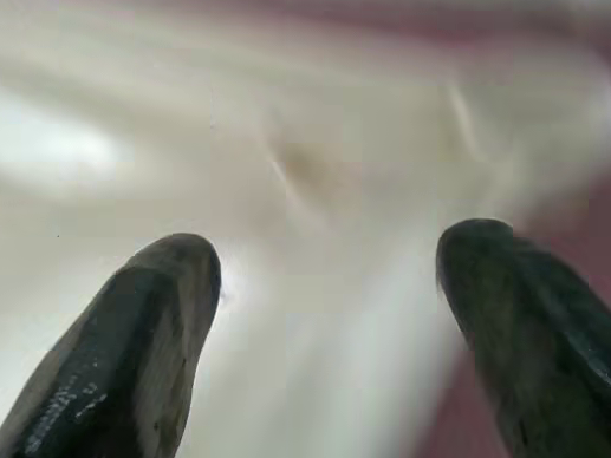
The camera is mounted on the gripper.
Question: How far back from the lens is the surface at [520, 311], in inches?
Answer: From the viewpoint of this photo, the surface at [520, 311] is 2.8 in away.

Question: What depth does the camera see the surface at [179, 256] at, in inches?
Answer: From the viewpoint of this photo, the surface at [179, 256] is 3.3 in away.

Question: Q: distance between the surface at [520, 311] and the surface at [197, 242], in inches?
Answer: Going straight from the surface at [520, 311] to the surface at [197, 242] covers 2.3 in.

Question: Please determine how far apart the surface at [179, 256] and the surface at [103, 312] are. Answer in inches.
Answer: The 3D distance between the surface at [179, 256] and the surface at [103, 312] comes to 0.8 in.

